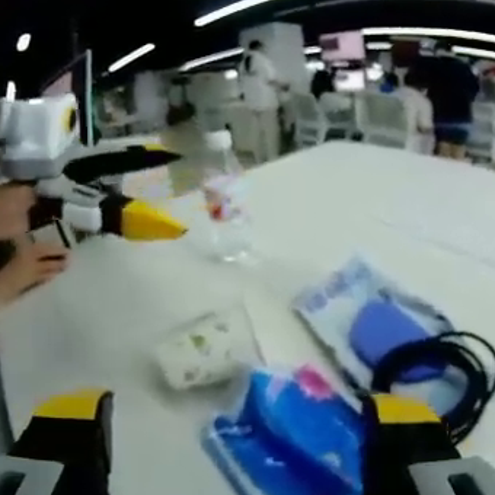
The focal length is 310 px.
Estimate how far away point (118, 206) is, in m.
0.218
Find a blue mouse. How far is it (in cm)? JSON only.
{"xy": [373, 328], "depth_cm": 27.1}
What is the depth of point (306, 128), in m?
3.042
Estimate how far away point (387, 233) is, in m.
0.440
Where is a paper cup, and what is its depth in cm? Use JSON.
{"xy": [204, 347], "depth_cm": 23.2}
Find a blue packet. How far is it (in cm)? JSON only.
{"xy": [291, 447], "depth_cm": 17.5}
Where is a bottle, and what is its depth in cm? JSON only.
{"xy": [223, 204], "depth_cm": 38.5}
